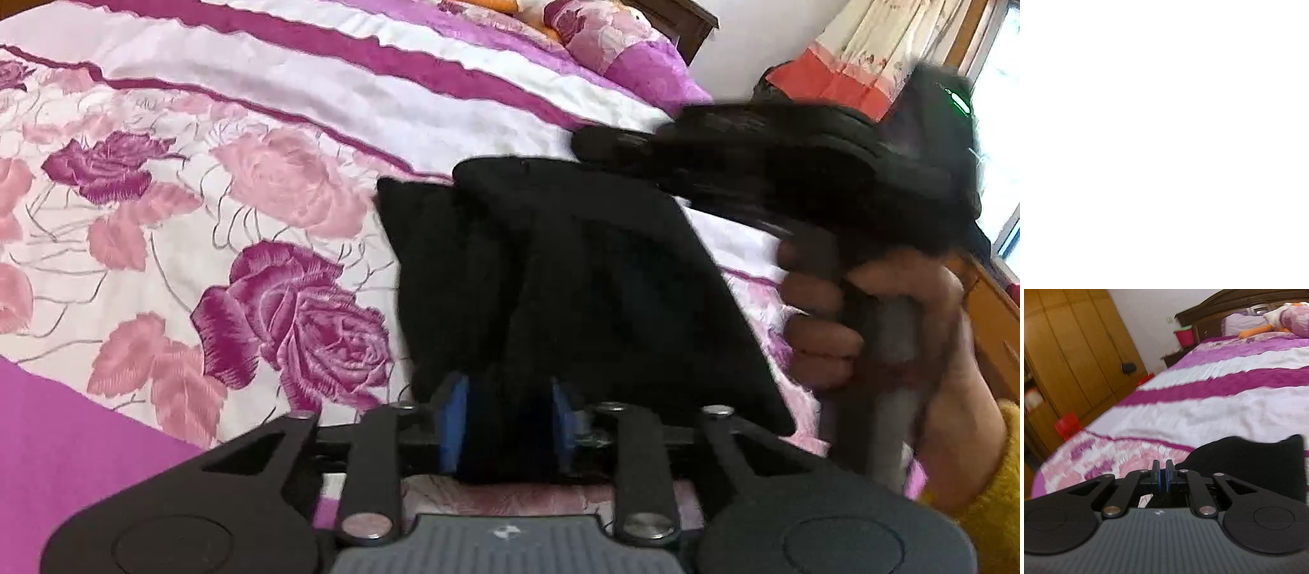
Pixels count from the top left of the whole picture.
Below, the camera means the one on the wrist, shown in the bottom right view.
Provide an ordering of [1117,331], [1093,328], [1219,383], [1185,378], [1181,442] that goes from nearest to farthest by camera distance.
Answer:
[1181,442] → [1219,383] → [1185,378] → [1093,328] → [1117,331]

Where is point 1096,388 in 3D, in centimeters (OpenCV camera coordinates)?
(-89.8, -55.5, 193.2)

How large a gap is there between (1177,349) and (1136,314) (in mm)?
955

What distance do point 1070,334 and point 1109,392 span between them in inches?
38.80

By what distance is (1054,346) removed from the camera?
1.405 meters

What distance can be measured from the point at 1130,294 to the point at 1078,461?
8.489 ft

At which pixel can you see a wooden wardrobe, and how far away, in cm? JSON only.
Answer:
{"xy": [1059, 355], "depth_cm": 147.5}

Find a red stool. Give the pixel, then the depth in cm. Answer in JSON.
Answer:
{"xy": [1068, 425], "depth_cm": 150.4}

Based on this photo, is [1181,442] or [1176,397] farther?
[1176,397]

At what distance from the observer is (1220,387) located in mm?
493

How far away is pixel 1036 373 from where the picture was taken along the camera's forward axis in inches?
50.83

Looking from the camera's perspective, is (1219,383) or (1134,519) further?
(1219,383)

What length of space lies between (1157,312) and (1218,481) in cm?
247.0

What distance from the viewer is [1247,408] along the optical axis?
12.74 inches

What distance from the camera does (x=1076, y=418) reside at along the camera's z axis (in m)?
1.606

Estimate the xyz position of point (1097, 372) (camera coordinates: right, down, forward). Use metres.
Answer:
(-0.905, -0.779, 1.928)

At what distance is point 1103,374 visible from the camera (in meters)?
1.998

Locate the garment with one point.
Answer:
[1256,464]

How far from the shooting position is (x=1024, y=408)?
1376 mm

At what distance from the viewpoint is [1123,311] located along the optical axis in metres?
2.063
